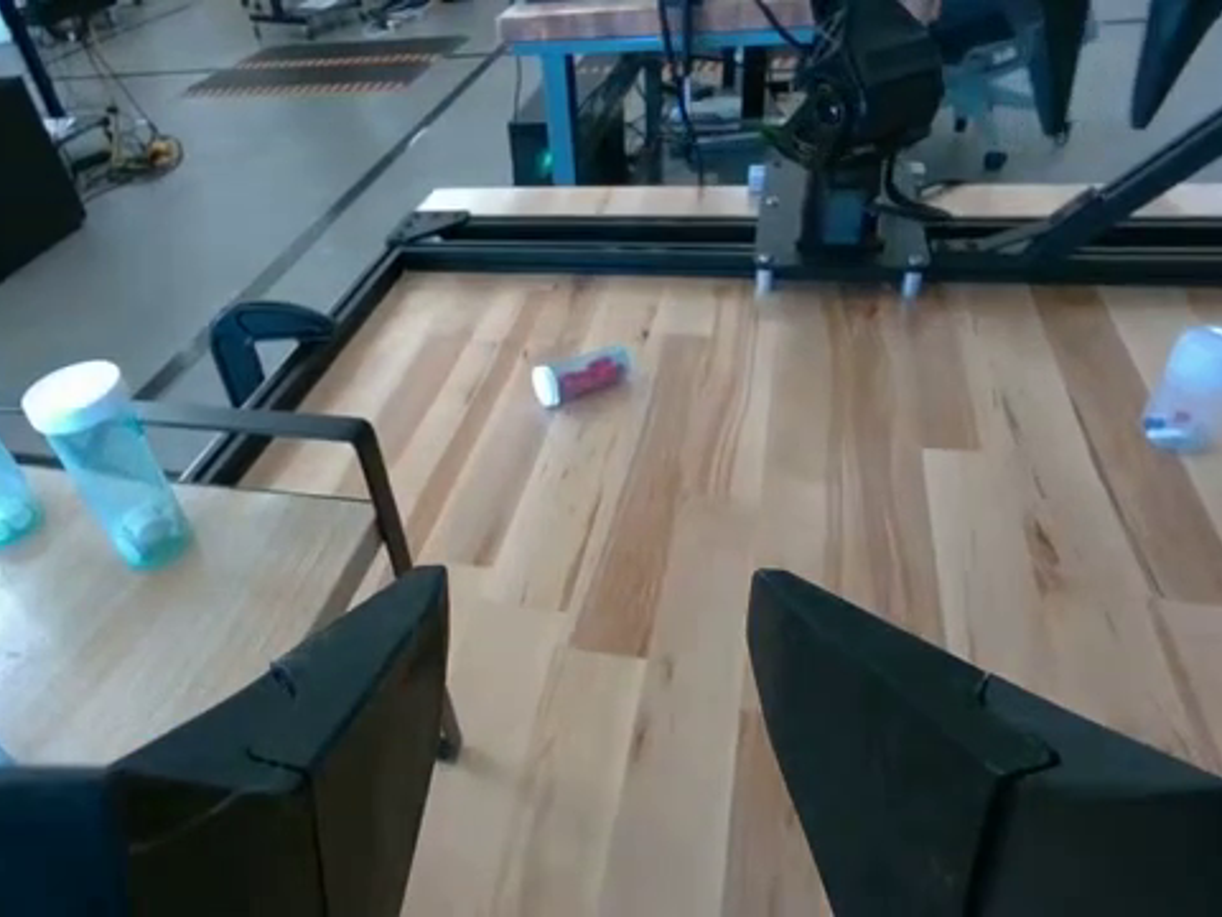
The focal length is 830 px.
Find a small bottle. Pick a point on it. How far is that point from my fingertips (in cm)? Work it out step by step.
Where the fingertips would meet: at (616, 609), depth ≈ 11.0 cm
Small bottle: at (80, 406), depth ≈ 22.5 cm
Forward = object depth - fingertip depth = 22.5 - 11.0 = 11.5 cm
Right of the fingertips ≈ -13.6 cm
Down from the fingertips ≈ -3.5 cm
Distance = sqrt(forward^2 + right^2 + down^2) = sqrt(11.5^2 + (-13.6)^2 + (-3.5)^2) = 18.2 cm
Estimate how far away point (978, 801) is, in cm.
6.2
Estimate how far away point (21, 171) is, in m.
2.921
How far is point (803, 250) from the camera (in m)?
0.627
